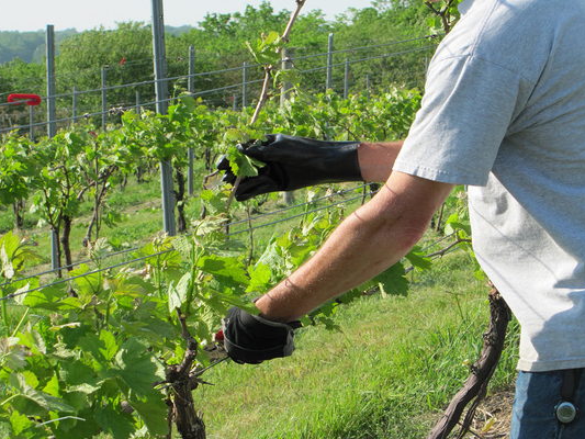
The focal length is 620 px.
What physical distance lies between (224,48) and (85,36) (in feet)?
51.2

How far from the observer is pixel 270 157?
1.87 meters

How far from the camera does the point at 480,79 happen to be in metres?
1.12

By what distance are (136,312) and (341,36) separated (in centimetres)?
4592

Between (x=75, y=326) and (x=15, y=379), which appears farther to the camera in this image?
(x=75, y=326)

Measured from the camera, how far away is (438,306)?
15.0 ft

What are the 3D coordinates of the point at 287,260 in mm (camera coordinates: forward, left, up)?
(2002, 18, -134)

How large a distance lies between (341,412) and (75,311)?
1626 millimetres

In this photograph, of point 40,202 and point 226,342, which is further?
point 40,202

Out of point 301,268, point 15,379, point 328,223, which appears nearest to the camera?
point 15,379

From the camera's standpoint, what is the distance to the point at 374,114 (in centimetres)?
790

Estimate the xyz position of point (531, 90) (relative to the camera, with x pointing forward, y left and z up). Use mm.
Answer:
(1156, -447, 241)

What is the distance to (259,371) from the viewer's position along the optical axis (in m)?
3.80

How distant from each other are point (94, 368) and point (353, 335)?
10.1 feet

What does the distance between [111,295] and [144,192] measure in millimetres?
12366

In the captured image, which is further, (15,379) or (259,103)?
(259,103)

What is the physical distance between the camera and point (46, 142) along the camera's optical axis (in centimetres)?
682

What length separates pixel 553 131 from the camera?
1.21 meters

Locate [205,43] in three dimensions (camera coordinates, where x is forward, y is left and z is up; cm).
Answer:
(4884, 688, 1397)

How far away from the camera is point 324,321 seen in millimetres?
2167

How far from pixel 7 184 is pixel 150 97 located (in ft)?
103

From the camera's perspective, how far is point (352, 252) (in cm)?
126

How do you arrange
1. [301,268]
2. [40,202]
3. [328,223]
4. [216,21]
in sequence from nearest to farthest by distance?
[301,268]
[328,223]
[40,202]
[216,21]
